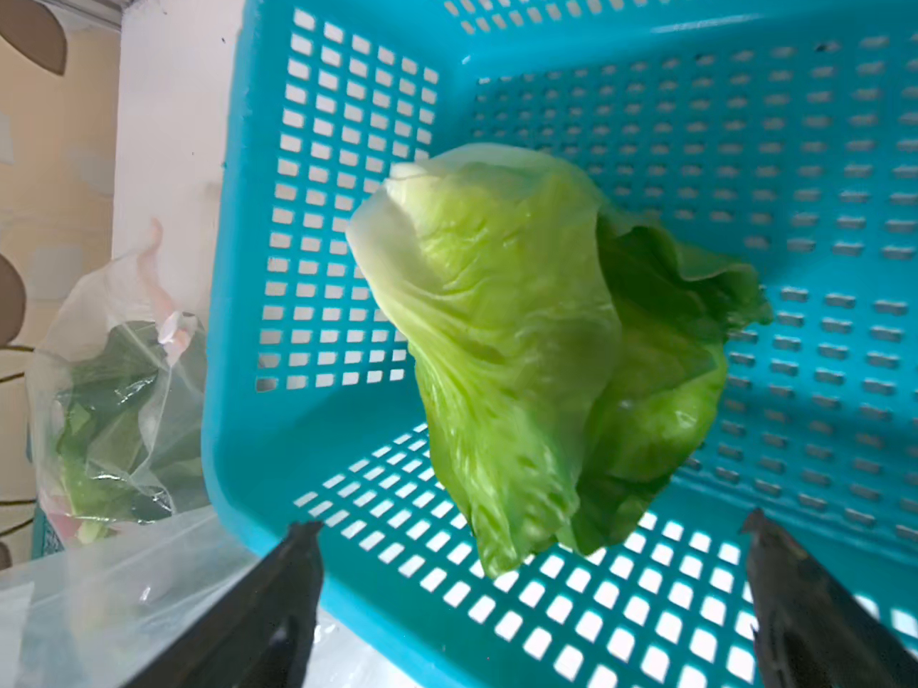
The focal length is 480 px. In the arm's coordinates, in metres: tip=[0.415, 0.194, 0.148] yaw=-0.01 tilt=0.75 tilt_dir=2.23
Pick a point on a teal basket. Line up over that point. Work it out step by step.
Teal basket: at (245, 309)
Going straight down, the gripper lands at: (640, 468)
Error right in the picture: about -0.171 m
Error up in the picture: about 0.051 m
Picture right, in the arm's axes = (cos(yaw), sin(yaw)) = (cos(-0.01), sin(-0.01)) = (1.000, -0.010)
Picture up, in the arm's axes = (-sin(yaw), cos(yaw)) = (0.010, 1.000)
Move = error right * picture right + error up * picture up = -0.171 * (1.000, -0.010) + 0.051 * (0.010, 1.000) = (-0.170, 0.053) m
Target = tip + move = (0.415, 0.194) + (-0.170, 0.053) = (0.245, 0.247) m
Distance to move = sqrt((-0.170)^2 + 0.053^2) = 0.178 m
Lined up before moving (within 0.02 m)? 0.178 >= 0.02, so no
